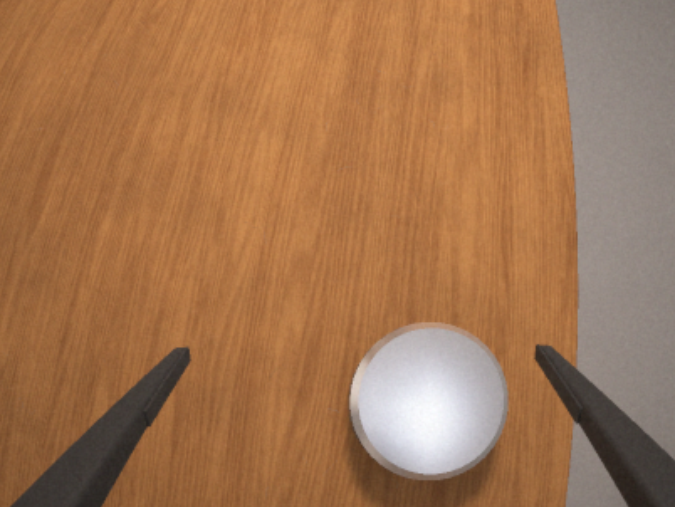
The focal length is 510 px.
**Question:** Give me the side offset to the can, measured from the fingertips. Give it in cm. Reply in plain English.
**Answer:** To be in line with the can, the fingertips should slide 3 cm right.

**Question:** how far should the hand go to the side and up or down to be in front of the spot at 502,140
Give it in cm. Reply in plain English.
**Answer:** Aiming the tool tip at the spot at 502,140 without moving forward requires 10 cm right and 5 cm up.

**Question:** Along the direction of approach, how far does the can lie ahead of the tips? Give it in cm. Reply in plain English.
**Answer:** Projected onto the approach axis, the distance from the fingertips to the can comes to 9 cm.

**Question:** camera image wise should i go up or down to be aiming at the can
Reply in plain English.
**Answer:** To point right at the can, the image-frame shift for the gripper is down.

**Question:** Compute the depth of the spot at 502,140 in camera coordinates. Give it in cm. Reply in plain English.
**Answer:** From where the picture was taken, the spot at 502,140 is about 35 cm away.

